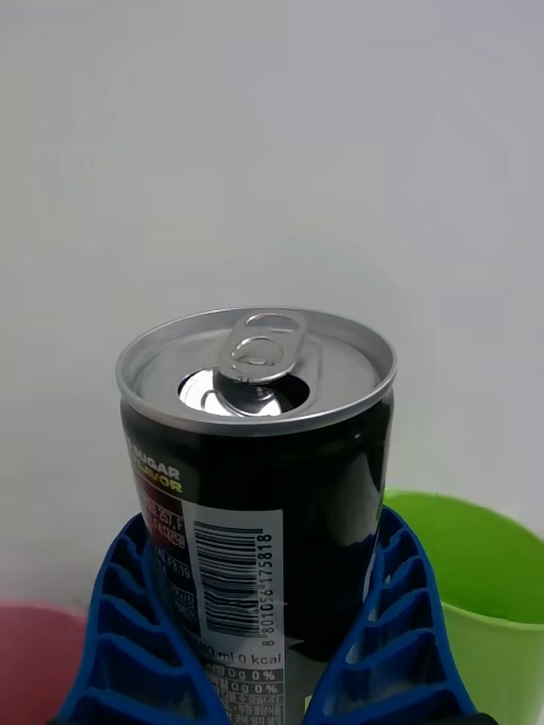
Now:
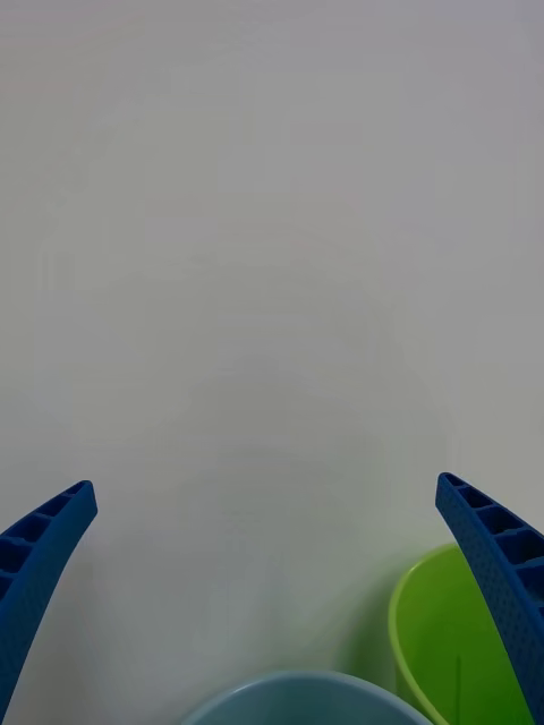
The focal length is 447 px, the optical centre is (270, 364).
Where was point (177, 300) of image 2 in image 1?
[285, 247]
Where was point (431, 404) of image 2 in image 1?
[423, 383]
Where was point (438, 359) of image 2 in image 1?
[434, 351]
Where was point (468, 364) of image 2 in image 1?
[455, 363]
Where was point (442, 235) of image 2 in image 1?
[456, 261]
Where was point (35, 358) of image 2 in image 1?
[200, 255]
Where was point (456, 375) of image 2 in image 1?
[445, 368]
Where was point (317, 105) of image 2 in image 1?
[396, 151]
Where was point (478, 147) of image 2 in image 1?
[493, 208]
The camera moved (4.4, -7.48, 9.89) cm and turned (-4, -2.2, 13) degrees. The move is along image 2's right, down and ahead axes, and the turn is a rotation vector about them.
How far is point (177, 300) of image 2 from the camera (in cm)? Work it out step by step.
Same point in image 1: (285, 247)
Lens distortion: small
Corrected for the turn = (285, 247) rotated by (4, 2.2, -13) degrees = (272, 211)
Disparity in x = 272 − 177 = 95 px
Pixels from centre = 272 − 270 = 2 px
Depth = (focal length × move right − pixels from centre × move ahead) / disparity = (447 × 4.4 − 2 × 9.89) / 95 = (1966.8 − 19.78) / 95 = 1947.02 / 95 = 20.5 cm
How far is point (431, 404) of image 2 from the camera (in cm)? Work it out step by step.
Same point in image 1: (423, 383)
Lens distortion: small
Corrected for the turn = (423, 383) rotated by (4, 2.2, -13) degrees = (439, 315)
Disparity in y = 315 − 404 = -89 px
Pixels from centre = 315 − 364 = -49 px
Depth = (focal length × move down − pixels from centre × move ahead) / disparity = (447 × (-7.48) − (-49) × 9.89) / (-89) = (-3343.56 − (-484.61)) / (-89) = -2858.95 / (-89) = 32.1 cm
